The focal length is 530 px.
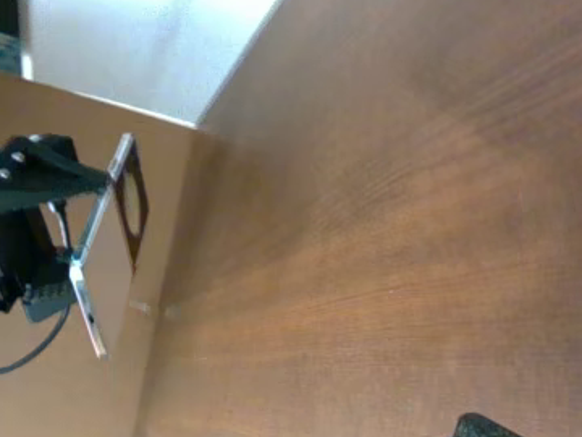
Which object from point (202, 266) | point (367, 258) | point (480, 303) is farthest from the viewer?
point (202, 266)

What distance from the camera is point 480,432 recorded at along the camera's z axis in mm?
91

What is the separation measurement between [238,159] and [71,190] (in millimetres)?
450

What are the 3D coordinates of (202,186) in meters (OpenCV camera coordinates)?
(-0.154, -0.055, 0.904)

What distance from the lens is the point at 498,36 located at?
1.053ft

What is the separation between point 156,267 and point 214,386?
0.481 meters

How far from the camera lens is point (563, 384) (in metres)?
0.227

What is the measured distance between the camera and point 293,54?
25.43 inches

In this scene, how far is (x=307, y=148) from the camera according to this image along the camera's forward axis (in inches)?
20.77

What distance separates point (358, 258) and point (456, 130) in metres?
0.112

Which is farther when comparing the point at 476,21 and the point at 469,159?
the point at 476,21

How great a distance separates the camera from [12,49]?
3.073 feet

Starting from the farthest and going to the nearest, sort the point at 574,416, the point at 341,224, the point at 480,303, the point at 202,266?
the point at 202,266
the point at 341,224
the point at 480,303
the point at 574,416

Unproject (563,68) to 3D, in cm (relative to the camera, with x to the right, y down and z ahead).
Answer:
(12.6, -7.0, 27.3)

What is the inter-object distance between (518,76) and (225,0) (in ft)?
1.944

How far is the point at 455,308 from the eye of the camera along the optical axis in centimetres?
29.1

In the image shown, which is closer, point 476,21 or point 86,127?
point 476,21

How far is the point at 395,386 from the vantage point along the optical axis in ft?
1.034

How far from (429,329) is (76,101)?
37.80 inches

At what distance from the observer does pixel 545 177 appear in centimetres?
26.5

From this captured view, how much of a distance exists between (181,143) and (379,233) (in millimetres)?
822

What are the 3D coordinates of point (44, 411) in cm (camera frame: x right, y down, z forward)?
(-43.8, 34.5, 86.3)
